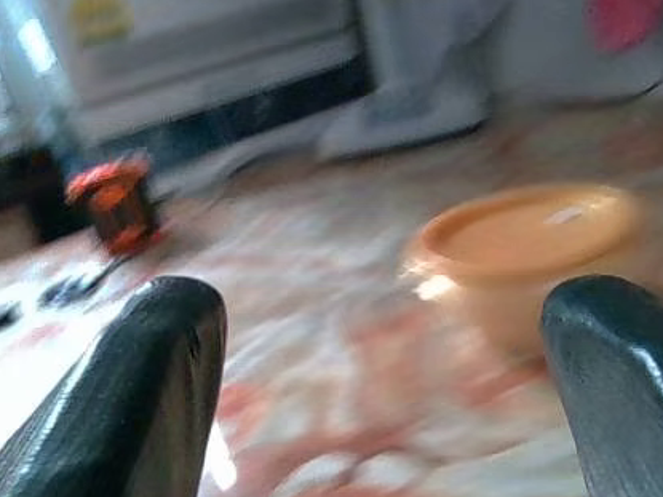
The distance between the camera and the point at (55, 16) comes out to 95.4 cm.
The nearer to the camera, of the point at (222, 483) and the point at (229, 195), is the point at (222, 483).
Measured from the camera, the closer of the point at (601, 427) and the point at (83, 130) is the point at (601, 427).
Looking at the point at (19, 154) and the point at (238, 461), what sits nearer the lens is the point at (238, 461).
